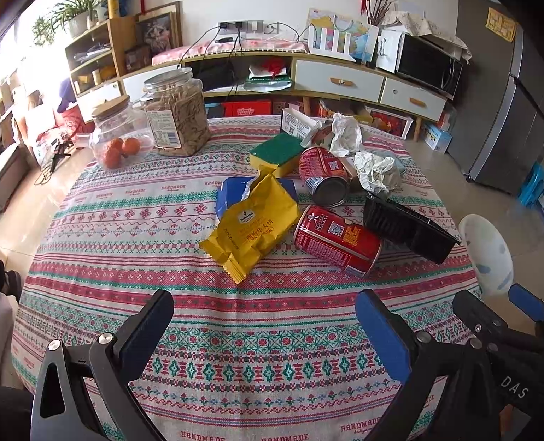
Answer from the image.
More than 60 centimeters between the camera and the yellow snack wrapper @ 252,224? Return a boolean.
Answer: False
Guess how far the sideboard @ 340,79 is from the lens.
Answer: 88.9 centimeters
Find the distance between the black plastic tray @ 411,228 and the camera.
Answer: 17.8 centimeters
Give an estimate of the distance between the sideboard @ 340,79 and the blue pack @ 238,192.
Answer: 99.6 centimeters
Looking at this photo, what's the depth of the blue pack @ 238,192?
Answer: 26.6 centimeters
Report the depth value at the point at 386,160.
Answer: 22.7 centimeters
